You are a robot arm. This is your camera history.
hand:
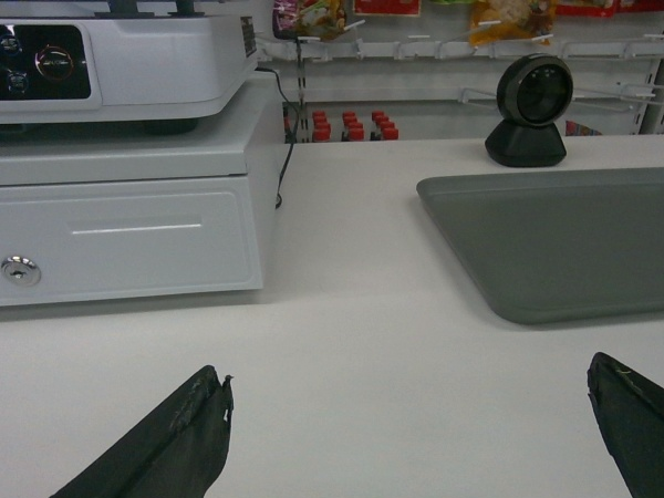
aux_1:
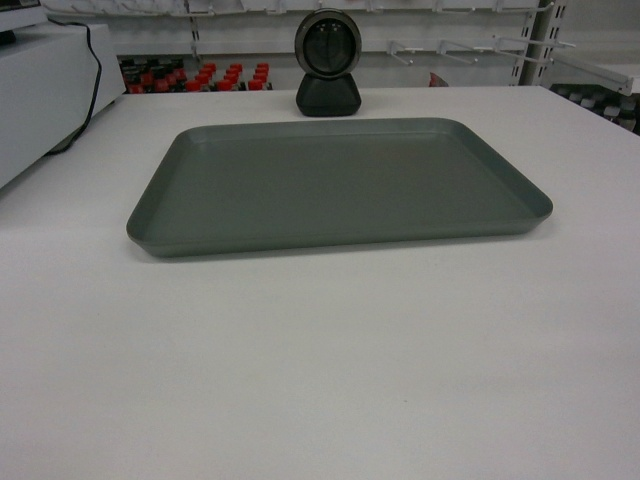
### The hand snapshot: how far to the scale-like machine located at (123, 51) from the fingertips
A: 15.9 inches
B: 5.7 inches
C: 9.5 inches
C: 9.5 inches

